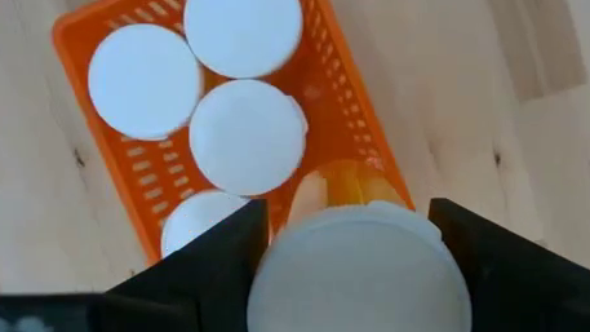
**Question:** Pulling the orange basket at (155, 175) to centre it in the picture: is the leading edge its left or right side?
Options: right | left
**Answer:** right

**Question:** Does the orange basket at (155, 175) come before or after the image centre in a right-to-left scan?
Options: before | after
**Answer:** after

